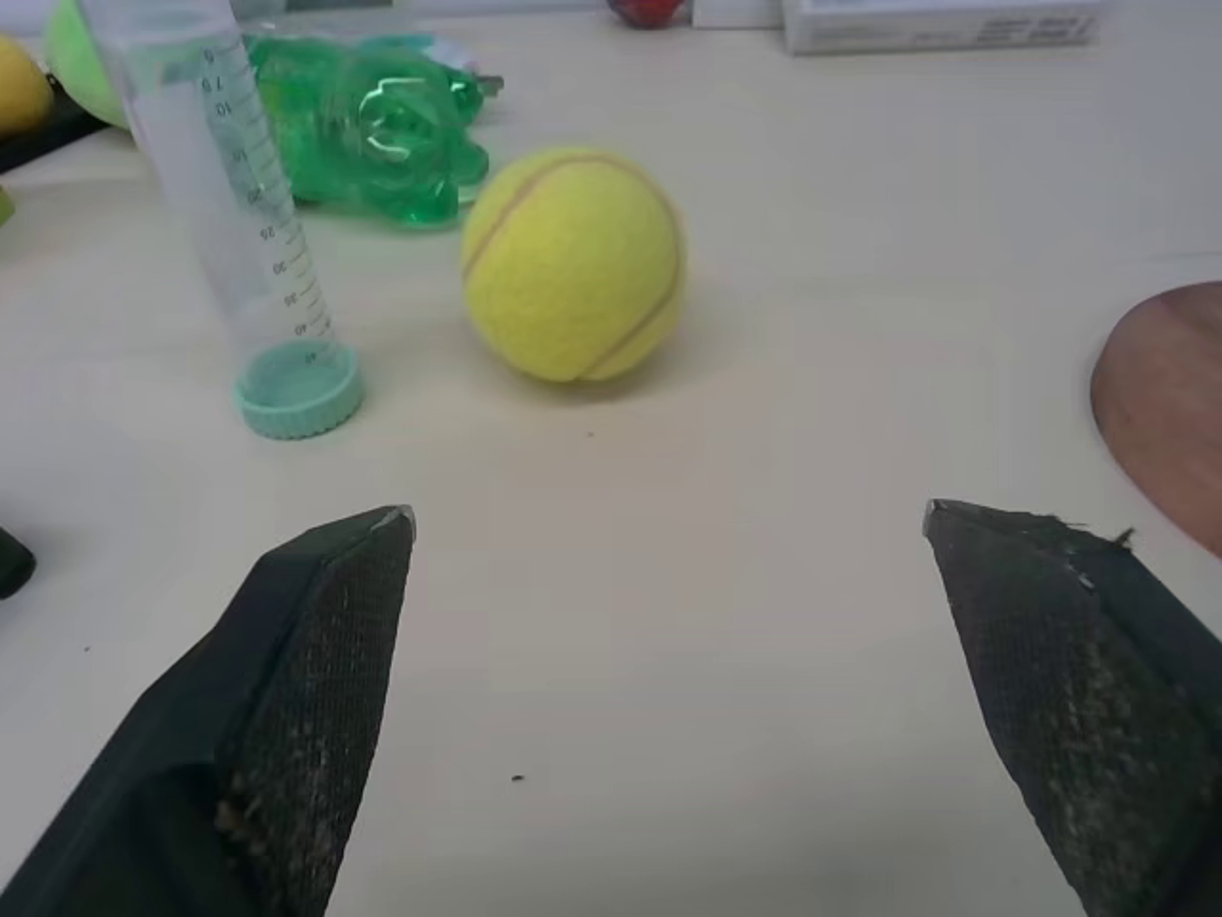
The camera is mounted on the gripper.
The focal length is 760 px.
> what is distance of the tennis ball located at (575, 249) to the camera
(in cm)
Around 18.9 cm.
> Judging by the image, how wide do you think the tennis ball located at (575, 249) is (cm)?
Best guess: 5.8 cm.
